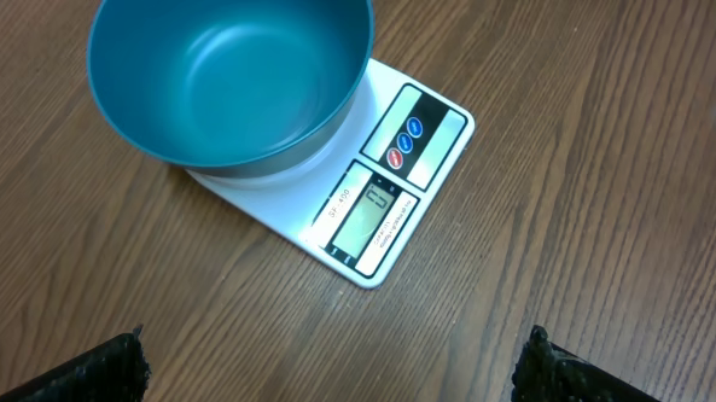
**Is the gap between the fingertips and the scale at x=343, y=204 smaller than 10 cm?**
No

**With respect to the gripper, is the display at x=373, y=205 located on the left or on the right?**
I'm going with right.

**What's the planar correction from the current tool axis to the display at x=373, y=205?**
It's 2.5 cm right and 4.2 cm down.

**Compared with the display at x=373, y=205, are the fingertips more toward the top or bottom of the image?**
The fingertips are closer to the bottom edge than the display at x=373, y=205.

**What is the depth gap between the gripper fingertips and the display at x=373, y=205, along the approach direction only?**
The display at x=373, y=205 is 18.2 cm ahead.

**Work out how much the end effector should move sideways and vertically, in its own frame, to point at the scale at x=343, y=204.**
You'd move 0.4 cm right and 4.1 cm down.

